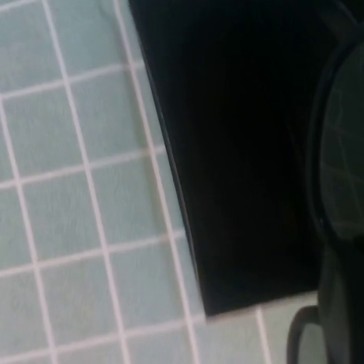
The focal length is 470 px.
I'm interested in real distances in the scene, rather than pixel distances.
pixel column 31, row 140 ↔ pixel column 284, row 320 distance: 18.7 cm
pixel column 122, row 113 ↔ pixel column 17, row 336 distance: 14.7 cm
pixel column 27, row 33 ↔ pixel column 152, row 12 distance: 8.1 cm
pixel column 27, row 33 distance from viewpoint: 29.3 cm
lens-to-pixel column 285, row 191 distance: 25.8 cm
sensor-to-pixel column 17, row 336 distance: 28.1 cm
